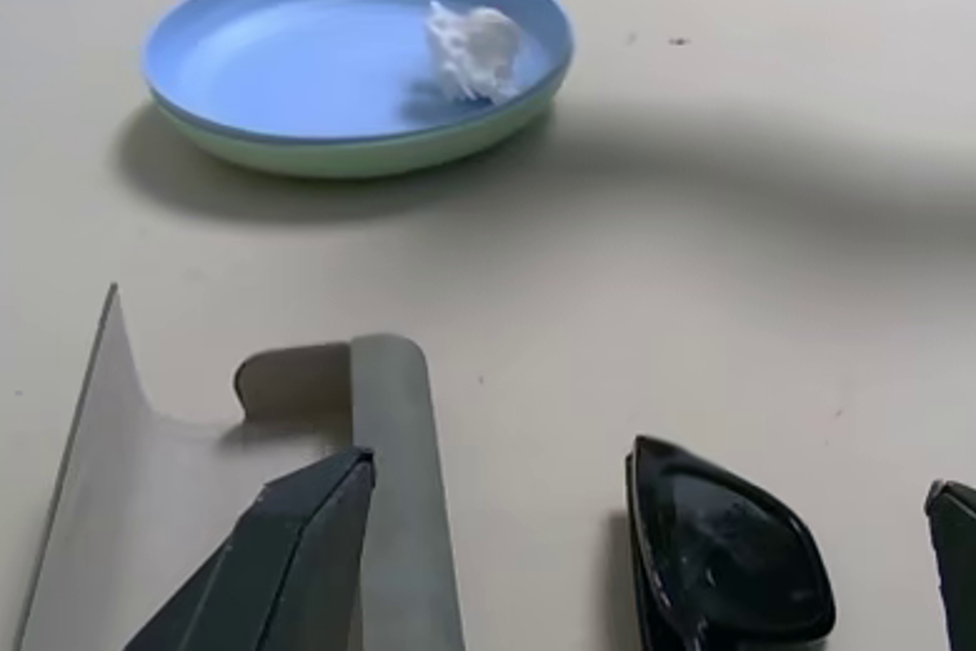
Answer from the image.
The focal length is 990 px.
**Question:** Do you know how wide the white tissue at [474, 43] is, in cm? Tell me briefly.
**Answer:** 3.8 centimetres

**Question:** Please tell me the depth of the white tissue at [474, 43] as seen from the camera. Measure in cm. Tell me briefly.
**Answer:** 45.8 centimetres, roughly.

